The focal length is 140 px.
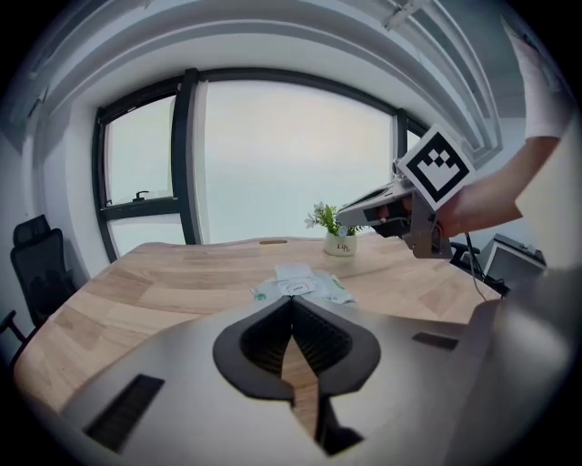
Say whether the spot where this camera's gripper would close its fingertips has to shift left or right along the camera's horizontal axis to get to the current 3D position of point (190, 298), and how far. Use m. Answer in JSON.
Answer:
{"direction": "left", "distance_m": 0.239}

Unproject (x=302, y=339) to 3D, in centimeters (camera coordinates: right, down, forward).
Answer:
(0.9, 8.3, 8.9)

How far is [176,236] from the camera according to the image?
0.804 m

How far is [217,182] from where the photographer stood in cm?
80.2

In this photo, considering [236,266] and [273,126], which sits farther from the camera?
[273,126]

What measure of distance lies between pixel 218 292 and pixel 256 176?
0.750 m

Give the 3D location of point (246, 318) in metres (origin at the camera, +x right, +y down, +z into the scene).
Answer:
(-0.025, 0.051, 0.070)

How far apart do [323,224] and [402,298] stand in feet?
1.144

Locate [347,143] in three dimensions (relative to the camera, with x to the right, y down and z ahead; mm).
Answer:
(437, -665, 895)

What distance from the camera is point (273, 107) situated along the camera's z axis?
717 millimetres

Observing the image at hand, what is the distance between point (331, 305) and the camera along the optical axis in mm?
88

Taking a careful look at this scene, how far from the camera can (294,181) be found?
90.9 cm

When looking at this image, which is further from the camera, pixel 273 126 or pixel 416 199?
pixel 273 126

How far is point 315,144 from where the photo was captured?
0.854 metres

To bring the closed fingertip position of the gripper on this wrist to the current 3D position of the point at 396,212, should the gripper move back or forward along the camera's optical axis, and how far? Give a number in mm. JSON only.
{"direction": "forward", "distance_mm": 41}

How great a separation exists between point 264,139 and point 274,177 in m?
0.259

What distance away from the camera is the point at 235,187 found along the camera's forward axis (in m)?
0.836

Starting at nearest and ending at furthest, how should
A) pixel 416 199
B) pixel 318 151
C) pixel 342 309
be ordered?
pixel 342 309, pixel 416 199, pixel 318 151

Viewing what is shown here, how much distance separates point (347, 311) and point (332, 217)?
454mm

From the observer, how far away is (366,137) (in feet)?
2.979

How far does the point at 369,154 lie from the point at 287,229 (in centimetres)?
92.4

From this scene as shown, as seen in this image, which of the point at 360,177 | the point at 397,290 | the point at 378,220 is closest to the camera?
the point at 378,220

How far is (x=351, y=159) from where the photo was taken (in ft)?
3.094

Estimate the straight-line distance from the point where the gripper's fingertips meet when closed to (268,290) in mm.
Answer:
168

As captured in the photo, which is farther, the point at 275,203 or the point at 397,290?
the point at 275,203

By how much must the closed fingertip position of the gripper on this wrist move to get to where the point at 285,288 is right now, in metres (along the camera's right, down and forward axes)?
(-0.018, 0.062, 0.154)

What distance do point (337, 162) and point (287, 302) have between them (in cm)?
106.5
